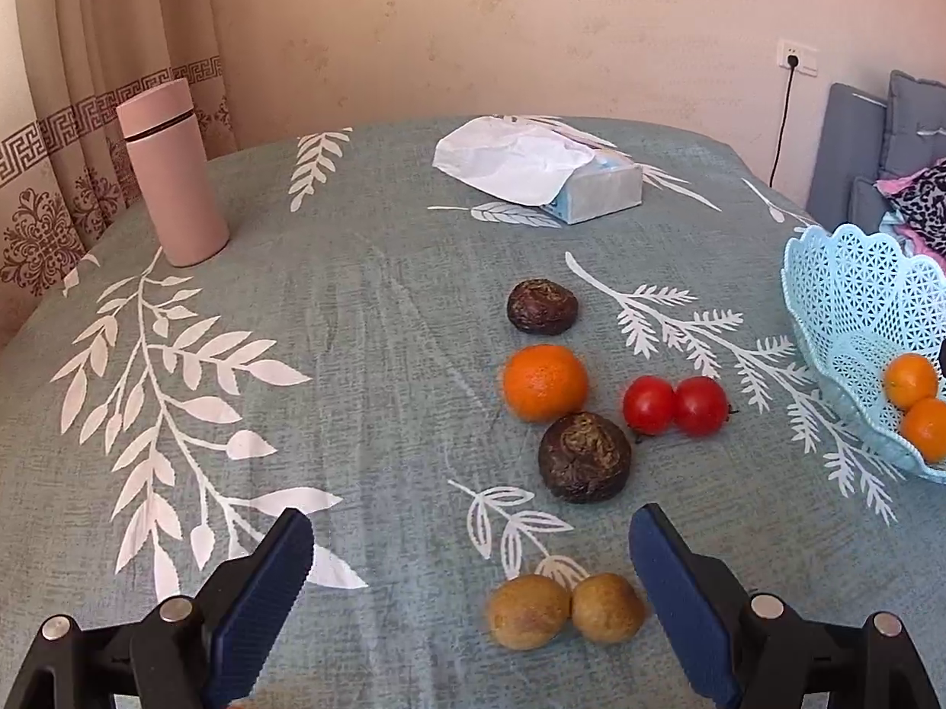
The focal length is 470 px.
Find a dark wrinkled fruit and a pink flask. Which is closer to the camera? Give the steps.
Dark wrinkled fruit: pixel (582, 458), depth ~ 18.4 cm
Pink flask: pixel (171, 176), depth ~ 29.4 cm
Compare the depths: 18.4 < 29.4
Answer: dark wrinkled fruit
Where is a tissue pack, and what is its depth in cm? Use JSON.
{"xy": [544, 168], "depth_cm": 32.6}
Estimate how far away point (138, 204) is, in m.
0.434
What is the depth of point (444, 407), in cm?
23.2
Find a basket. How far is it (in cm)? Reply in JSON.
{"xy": [857, 309], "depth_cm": 25.5}
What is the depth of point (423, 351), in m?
0.260
